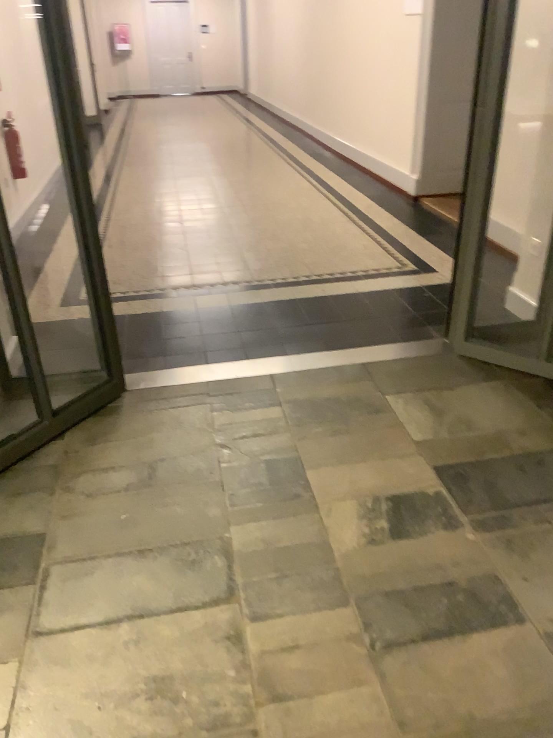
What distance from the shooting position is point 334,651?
1578mm

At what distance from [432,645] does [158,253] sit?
353cm

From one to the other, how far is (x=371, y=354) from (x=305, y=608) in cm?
158

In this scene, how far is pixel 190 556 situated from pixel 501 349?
1.89 m

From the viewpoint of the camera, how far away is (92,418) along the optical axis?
2592 mm

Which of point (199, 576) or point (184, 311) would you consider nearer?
point (199, 576)

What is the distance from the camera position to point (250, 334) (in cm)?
329

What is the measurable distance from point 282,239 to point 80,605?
11.2 feet

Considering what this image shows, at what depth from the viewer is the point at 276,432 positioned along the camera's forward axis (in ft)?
8.12

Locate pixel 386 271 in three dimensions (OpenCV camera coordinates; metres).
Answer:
(0.76, -0.62, 4.22)

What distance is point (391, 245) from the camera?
15.3ft

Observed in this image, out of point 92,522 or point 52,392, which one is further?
point 52,392

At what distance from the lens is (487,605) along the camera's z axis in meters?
1.70

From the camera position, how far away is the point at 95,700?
1.48 metres

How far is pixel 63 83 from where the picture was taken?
2.13m

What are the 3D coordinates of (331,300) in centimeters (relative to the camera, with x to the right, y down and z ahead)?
(34, -37, 368)

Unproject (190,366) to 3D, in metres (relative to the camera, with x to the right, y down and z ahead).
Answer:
(-0.41, 0.02, 2.95)

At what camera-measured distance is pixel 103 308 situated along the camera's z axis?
99.0 inches

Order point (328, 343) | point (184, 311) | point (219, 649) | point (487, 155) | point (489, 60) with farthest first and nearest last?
point (184, 311) → point (328, 343) → point (487, 155) → point (489, 60) → point (219, 649)

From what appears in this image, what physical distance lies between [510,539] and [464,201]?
1.50 m

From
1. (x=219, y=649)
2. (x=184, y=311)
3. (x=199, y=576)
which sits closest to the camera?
(x=219, y=649)

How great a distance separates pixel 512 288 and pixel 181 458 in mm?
2229

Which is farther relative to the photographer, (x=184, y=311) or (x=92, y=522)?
(x=184, y=311)
